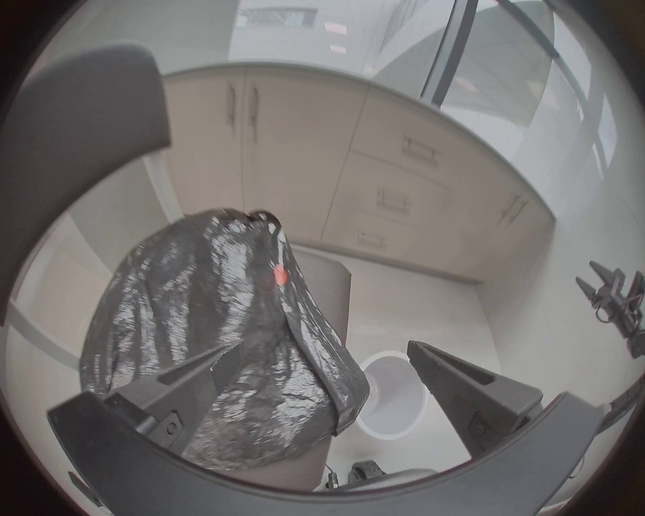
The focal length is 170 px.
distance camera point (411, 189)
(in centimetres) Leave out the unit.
58.8
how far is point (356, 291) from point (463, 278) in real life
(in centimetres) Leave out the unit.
86.8
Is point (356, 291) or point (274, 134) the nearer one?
point (274, 134)
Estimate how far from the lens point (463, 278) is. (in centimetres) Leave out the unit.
103.2
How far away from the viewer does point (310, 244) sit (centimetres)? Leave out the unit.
94.1
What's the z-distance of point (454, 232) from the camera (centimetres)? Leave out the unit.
70.5
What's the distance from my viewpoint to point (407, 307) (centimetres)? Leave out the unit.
84.0
